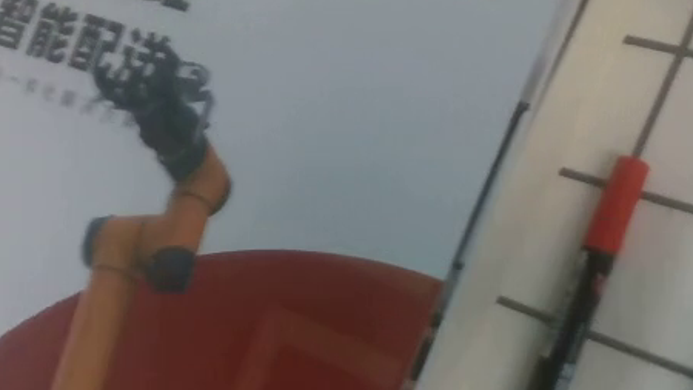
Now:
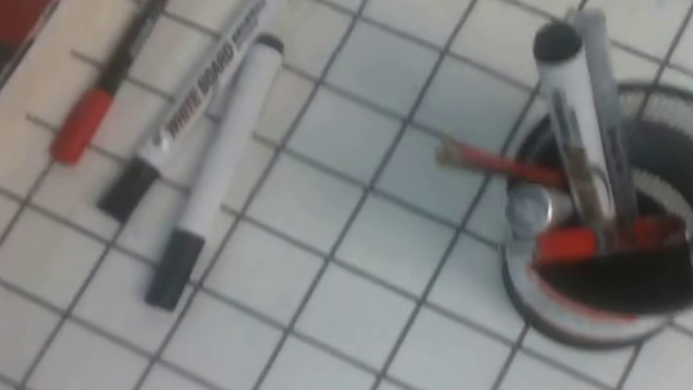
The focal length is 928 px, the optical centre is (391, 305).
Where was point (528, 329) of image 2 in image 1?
out of view
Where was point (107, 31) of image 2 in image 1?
[493, 382]
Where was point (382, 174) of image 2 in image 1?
out of view
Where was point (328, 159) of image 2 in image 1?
out of view
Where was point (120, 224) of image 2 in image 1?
out of view
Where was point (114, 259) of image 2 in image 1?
out of view
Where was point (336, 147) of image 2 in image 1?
out of view
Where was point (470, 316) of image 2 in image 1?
out of view
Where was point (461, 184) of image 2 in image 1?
out of view
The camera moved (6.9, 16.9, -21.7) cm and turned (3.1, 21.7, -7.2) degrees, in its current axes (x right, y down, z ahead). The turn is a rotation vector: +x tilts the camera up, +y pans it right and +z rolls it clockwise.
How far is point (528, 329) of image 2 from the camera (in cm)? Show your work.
In image 1: out of view, so can't triangulate
Depth ≈ 41.7 cm
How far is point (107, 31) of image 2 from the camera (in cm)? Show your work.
In image 1: (493, 382)
Lens distortion: small
With the camera's turn undone = (493, 382) rotated by (-3.1, -21.7, 7.2) degrees = (121, 427)
Parallax in y = 427 − 31 = 396 px
Pixels from centre = 427 − 305 = 122 px
Depth = (focal length × move down − pixels from centre × move ahead) ÷ parallax = (928 × 16.9 − 122 × (-21.7)) ÷ 396 = (15683.2 − (-2647.4)) ÷ 396 = 18330.6 ÷ 396 = 46.3 cm
